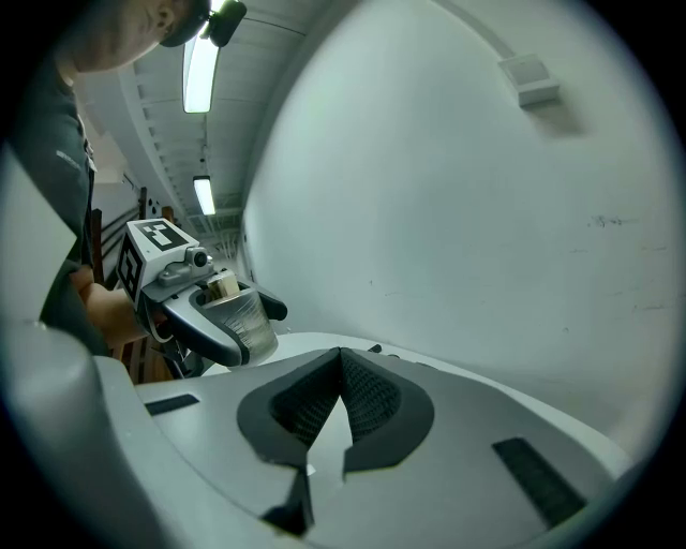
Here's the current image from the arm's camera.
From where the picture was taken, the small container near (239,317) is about 13.5 cm away.
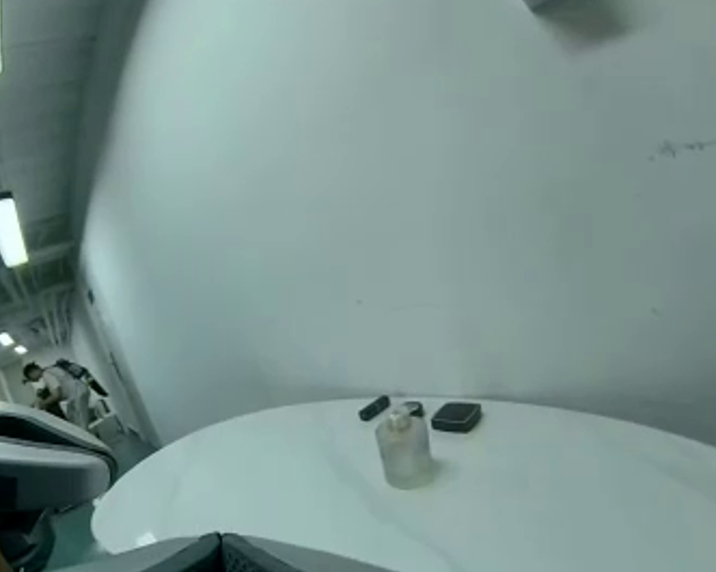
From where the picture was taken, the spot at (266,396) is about 103.7 cm away.
